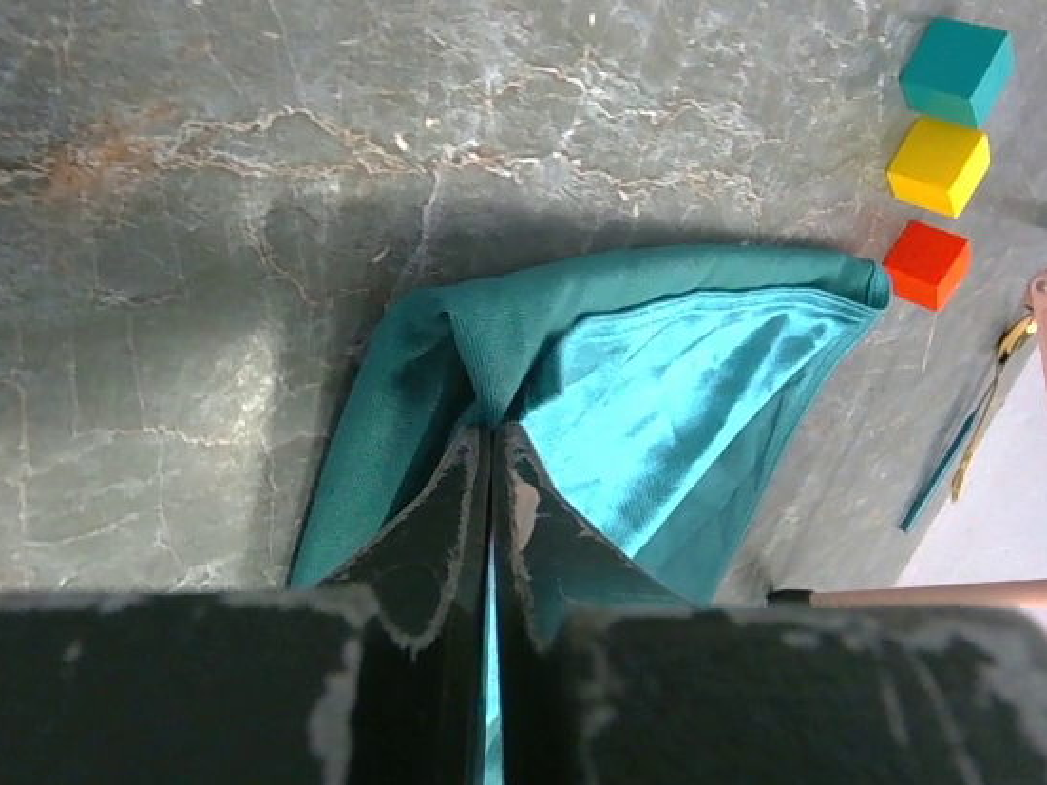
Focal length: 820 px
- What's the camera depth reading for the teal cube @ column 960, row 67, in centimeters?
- 27.3 cm
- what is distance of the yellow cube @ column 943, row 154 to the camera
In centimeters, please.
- 30.1 cm
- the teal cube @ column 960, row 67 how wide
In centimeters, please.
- 3.2 cm
